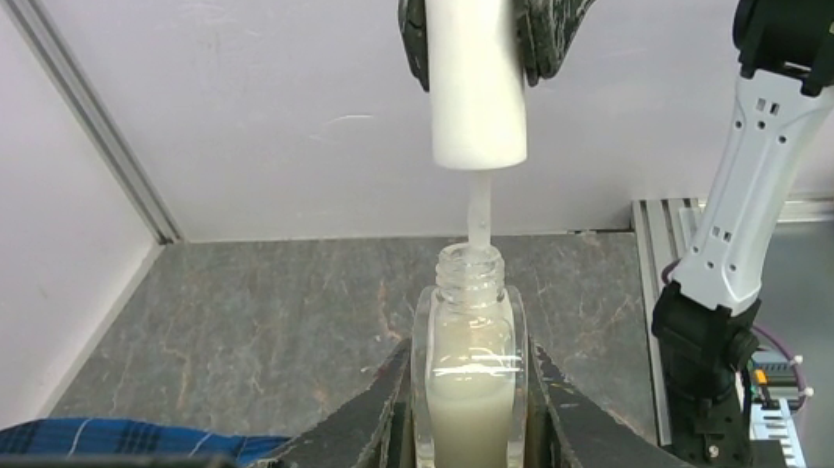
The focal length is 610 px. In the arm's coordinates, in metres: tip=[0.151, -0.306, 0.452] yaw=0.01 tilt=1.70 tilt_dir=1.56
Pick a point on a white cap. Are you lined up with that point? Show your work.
White cap: at (477, 74)
Going straight down, the gripper lands at: (473, 351)
Gap right in the image ≈ 0.012 m
Gap up in the image ≈ -0.005 m, ignoring height (the point only appears above the landing spot because of the viewpoint)
Image right, in the arm's axes = (cos(yaw), sin(yaw)) = (cos(0.01), sin(0.01)) = (1.000, 0.010)
Image up, in the arm's axes = (-sin(yaw), cos(yaw)) = (-0.010, 1.000)
Move = gap right · image right + gap up · image up = 0.012 · (1.000, 0.010) + (-0.005) · (-0.010, 1.000) = (0.012, -0.005) m
Goal = tip + move = (0.151, -0.306) + (0.012, -0.005) = (0.163, -0.311) m
Distance to move = √(0.012² + (-0.005)²) = 0.013 m
Lined up (within 0.02 m)? 0.013 < 0.02, so yes
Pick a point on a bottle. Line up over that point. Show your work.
Bottle: at (469, 336)
Going straight down, the gripper lands at: (473, 351)
Gap right in the image ≈ 0.004 m
Gap up in the image ≈ -0.025 m, ignoring height (the point only appears above the landing spot because of the viewpoint)
Image right, in the arm's axes = (cos(yaw), sin(yaw)) = (cos(0.01), sin(0.01)) = (1.000, 0.010)
Image up, in the arm's axes = (-sin(yaw), cos(yaw)) = (-0.010, 1.000)
Move = gap right · image right + gap up · image up = 0.004 · (1.000, 0.010) + (-0.025) · (-0.010, 1.000) = (0.004, -0.025) m
Goal = tip + move = (0.151, -0.306) + (0.004, -0.025) = (0.155, -0.331) m
Distance to move = √(0.004² + (-0.025)²) = 0.025 m
Already lined up (within 0.02 m)? 0.025 ≥ 0.02, so no
